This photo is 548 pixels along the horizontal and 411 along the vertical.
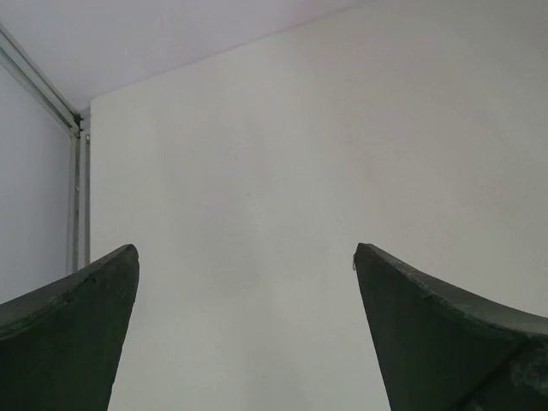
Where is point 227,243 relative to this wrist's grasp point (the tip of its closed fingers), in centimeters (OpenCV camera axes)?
(-5.1, 3.2, 33.2)

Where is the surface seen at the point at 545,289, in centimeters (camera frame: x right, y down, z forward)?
(28.3, 8.8, 39.9)

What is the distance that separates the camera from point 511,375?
6.3 centimetres

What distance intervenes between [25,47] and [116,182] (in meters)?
0.281

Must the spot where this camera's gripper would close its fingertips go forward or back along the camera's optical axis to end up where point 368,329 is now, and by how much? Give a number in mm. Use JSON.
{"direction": "forward", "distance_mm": 255}

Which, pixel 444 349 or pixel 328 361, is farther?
pixel 328 361

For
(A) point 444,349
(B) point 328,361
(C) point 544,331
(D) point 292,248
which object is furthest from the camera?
(D) point 292,248

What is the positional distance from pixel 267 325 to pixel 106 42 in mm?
542

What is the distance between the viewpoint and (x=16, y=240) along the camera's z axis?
17.94 inches

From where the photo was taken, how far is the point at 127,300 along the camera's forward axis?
0.430 feet

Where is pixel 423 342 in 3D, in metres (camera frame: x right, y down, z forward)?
(0.037, 0.034, 0.093)

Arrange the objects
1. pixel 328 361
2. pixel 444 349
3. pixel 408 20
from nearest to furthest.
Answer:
pixel 444 349
pixel 328 361
pixel 408 20

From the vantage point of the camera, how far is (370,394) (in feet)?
1.225

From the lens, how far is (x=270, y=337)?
16.31 inches

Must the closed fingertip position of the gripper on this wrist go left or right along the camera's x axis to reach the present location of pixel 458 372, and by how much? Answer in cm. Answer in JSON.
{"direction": "right", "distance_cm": 4.9}

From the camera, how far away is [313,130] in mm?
553

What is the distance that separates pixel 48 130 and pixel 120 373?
1.432 feet

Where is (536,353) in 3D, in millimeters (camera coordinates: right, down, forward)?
(40, 22, 58)

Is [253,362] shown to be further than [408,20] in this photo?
No

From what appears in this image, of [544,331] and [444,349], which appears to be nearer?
[544,331]

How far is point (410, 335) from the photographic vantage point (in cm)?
10.0

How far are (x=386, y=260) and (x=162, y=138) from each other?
53.7cm

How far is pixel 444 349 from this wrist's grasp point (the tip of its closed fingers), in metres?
0.083

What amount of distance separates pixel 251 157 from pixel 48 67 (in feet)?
1.338

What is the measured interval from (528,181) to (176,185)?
459mm

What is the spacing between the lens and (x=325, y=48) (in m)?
0.638

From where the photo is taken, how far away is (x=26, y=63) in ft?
1.914
